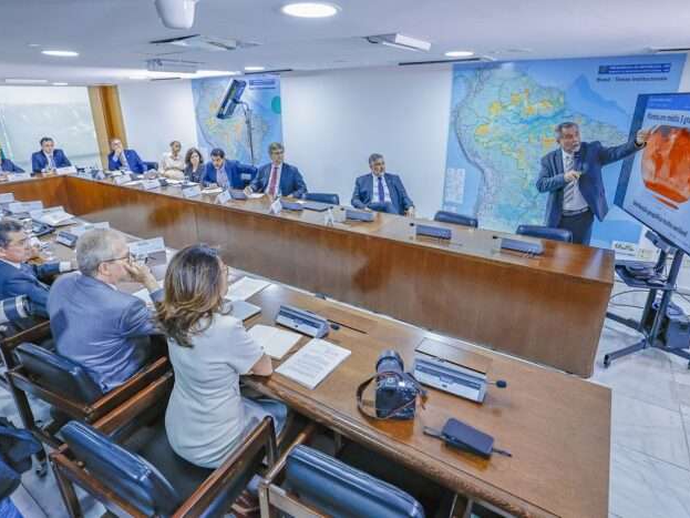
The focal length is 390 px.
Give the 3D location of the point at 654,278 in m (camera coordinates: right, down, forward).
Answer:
(2.30, 0.15, 3.06)

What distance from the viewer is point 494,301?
2817mm

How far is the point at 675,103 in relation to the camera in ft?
9.81

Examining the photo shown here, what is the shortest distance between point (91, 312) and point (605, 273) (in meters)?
2.82

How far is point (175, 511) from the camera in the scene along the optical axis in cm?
115

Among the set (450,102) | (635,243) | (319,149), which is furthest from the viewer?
(319,149)

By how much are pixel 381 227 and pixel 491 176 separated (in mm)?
2235

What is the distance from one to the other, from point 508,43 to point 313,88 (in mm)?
3539

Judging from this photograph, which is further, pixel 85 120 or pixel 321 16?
pixel 85 120

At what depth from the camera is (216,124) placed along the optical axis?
742cm

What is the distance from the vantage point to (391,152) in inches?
220

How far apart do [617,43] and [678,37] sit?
38 cm

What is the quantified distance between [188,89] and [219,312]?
25.1 ft

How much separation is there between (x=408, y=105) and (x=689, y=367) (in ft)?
13.2

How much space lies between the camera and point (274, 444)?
4.86 ft

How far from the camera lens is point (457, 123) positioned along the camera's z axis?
4950 mm

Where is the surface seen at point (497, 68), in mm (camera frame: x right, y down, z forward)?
(1713, -2153, 4511)

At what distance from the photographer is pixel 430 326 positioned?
3150mm

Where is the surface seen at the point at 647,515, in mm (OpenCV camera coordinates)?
(1377, 1172, 1868)

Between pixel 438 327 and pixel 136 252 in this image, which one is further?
pixel 438 327

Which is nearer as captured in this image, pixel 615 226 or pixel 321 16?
pixel 321 16

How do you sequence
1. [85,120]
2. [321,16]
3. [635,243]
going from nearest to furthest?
[321,16] < [635,243] < [85,120]

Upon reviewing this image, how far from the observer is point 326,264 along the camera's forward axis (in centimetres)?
356
